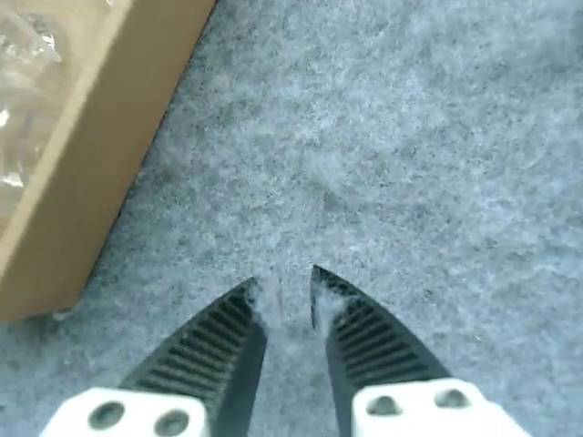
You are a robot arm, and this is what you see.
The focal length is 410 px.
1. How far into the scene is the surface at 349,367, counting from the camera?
92 mm
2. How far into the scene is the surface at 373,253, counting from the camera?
134 mm
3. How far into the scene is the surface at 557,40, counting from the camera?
130 mm
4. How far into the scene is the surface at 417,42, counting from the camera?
137 mm
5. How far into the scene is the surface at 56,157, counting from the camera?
111 mm
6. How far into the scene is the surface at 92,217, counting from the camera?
136 mm
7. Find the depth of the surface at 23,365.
152 mm
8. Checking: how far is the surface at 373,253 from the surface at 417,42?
72 mm
